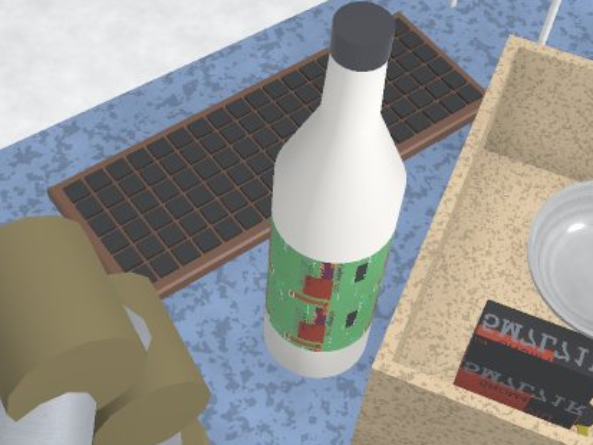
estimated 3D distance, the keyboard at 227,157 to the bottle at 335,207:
10.3 inches
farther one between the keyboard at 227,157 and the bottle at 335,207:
The keyboard
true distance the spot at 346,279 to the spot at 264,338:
5.5 inches
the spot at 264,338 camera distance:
27.9 inches
